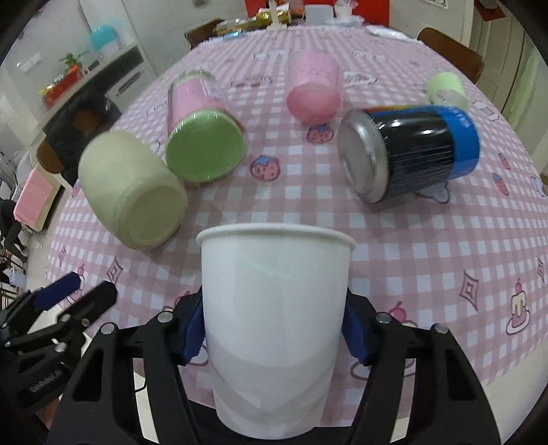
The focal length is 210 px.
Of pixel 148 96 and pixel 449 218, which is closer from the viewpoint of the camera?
pixel 449 218

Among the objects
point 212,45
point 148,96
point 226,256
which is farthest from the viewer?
point 212,45

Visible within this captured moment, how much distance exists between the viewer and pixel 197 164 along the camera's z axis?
0.515 ft

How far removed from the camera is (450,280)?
0.358 ft

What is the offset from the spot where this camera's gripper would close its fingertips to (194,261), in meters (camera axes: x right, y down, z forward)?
(-0.060, -0.008, 0.019)

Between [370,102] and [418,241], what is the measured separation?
183mm

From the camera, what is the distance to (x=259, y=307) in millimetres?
68

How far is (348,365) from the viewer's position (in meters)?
0.10

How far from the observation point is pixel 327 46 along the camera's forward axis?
13.46 inches

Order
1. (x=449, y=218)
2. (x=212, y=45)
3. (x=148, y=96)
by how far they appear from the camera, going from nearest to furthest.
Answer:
(x=449, y=218), (x=148, y=96), (x=212, y=45)

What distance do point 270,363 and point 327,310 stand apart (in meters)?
0.03

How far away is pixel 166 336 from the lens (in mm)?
63

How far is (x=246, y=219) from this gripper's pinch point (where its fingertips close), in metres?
0.05

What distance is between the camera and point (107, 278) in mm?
152

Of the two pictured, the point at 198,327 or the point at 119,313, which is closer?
the point at 198,327

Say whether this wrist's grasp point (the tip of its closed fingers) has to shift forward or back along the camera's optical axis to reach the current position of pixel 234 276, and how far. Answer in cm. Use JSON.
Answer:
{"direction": "back", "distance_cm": 5.8}

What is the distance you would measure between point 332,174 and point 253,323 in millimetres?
136

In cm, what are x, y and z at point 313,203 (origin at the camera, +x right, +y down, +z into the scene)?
(3.0, -1.4, 15.6)

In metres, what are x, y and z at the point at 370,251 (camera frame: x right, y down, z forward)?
(0.066, 0.019, 0.132)

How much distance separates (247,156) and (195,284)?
0.12m

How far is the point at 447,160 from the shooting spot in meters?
0.10

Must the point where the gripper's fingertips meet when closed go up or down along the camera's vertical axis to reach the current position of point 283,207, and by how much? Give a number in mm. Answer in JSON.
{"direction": "up", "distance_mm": 48}

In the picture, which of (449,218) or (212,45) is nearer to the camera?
(449,218)

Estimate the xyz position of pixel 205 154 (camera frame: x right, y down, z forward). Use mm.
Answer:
(-52, -53, 152)

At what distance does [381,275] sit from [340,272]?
6.3 cm

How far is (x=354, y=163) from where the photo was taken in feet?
0.43
